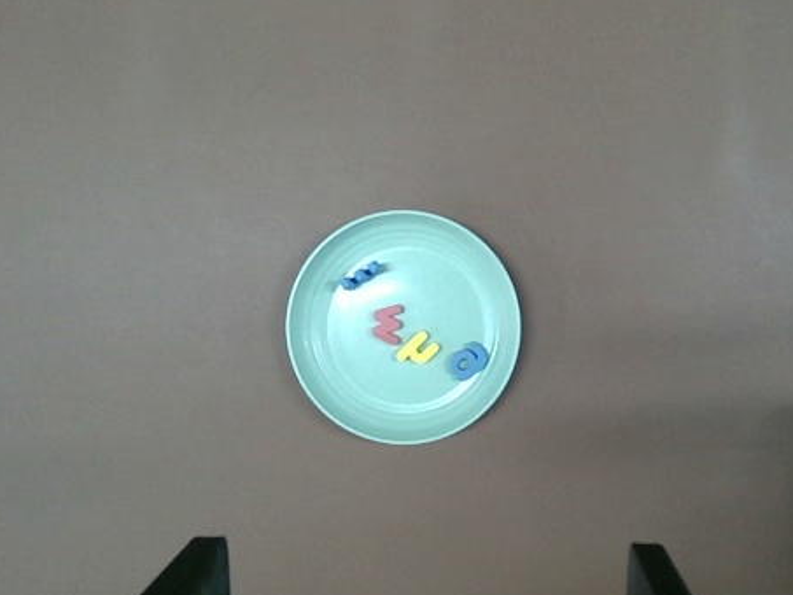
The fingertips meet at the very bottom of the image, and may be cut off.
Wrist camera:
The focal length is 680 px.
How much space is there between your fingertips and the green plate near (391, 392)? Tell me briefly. 438 millimeters away.
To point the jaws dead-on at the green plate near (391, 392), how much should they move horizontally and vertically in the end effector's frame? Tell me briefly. Shift 62 millimeters left and 39 millimeters down.
